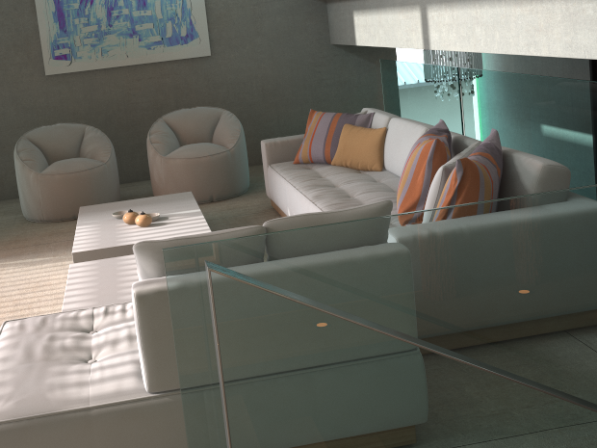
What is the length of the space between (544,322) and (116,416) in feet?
4.66

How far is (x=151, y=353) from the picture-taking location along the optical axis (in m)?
2.90

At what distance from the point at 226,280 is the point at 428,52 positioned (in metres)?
6.85

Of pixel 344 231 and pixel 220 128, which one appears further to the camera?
pixel 220 128

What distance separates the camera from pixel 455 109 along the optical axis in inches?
289

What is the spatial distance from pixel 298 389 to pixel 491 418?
0.62m

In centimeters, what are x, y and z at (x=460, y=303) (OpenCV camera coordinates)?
(48, 23, 264)

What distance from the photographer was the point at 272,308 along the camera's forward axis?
2.52m

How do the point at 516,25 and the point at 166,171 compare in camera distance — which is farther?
the point at 166,171

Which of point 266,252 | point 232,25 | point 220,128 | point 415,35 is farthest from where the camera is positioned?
point 232,25

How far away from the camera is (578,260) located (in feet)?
8.85

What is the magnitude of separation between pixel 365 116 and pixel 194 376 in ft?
14.1

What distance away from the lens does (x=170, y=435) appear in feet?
9.72

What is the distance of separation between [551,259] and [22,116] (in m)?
6.96

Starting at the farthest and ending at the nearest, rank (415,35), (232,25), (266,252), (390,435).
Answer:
(232,25)
(415,35)
(390,435)
(266,252)

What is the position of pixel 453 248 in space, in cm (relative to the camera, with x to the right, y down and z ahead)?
(46, 7, 260)

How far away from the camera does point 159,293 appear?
2859 mm

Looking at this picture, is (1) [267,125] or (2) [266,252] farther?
(1) [267,125]

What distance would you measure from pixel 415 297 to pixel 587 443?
0.76 metres

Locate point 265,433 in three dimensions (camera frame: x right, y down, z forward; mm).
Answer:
(-101, 613, 2599)

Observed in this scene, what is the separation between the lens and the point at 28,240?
22.5ft

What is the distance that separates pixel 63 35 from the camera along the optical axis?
839cm

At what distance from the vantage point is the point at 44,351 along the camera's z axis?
332cm
